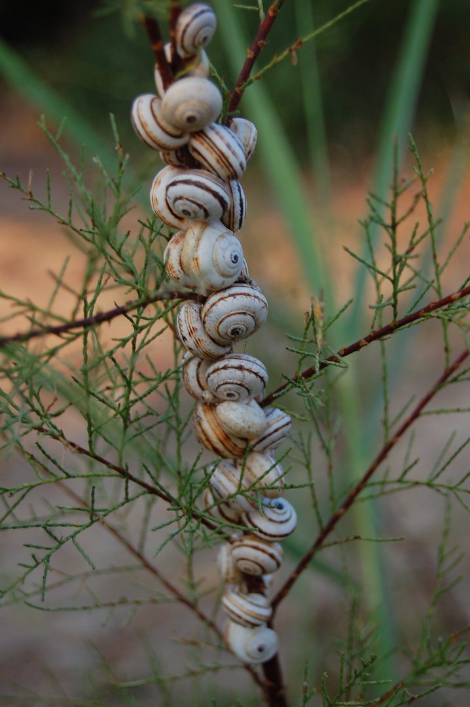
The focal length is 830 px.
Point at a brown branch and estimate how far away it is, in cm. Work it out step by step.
Pixel: (161, 579)
Edges: (59, 482), (265, 689)
Span in pixels = sqrt((265 - 59)^2 + (689 - 482)^2) = 292 px
True span: about 7.1 cm
Distance from the camera = focal length * true span / span in pixels = 830 * 7.1 / 292 = 20.2 cm
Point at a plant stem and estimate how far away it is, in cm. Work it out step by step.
Pixel: (365, 480)
Edges: (272, 603), (465, 351)
Span in pixels = sqrt((465 - 272)^2 + (603 - 351)^2) = 317 px
True span: about 7.1 cm
Distance from the camera = focal length * true span / span in pixels = 830 * 7.1 / 317 = 18.6 cm
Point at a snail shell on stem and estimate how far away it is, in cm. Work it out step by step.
Pixel: (251, 643)
Edges: (224, 634), (277, 651)
Span in pixels = sqrt((277 - 224)^2 + (651 - 634)^2) = 56 px
True span: about 1.2 cm
Distance from the camera = focal length * true span / span in pixels = 830 * 1.2 / 56 = 17.8 cm
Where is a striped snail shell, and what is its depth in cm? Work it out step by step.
Pixel: (212, 254)
Edges: (194, 221), (229, 286)
Span in pixels = sqrt((229 - 194)^2 + (286 - 221)^2) = 74 px
True span: about 1.4 cm
Distance from the camera = focal length * true span / span in pixels = 830 * 1.4 / 74 = 15.7 cm
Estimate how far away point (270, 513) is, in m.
0.173
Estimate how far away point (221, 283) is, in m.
0.155
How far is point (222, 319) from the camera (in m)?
0.154
